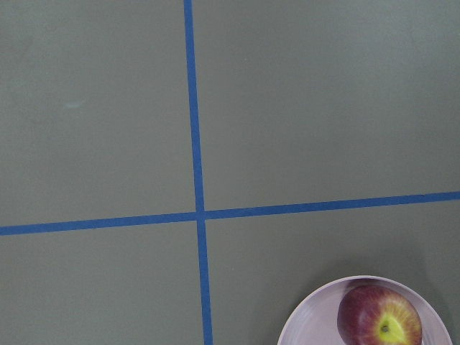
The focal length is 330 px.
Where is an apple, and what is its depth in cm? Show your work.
Location: (376, 315)
Opposite edges: (338, 314), (417, 314)
Size in the image = 417 - 338 = 79 px
Actual size: about 7.6 cm
Depth = focal length * actual size / size in the image = 330 * 7.6 / 79 = 31.7 cm
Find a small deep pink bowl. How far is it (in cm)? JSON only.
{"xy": [310, 325], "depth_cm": 37.8}
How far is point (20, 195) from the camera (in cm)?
39.1
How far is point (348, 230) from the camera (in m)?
0.399
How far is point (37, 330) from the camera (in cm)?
37.8
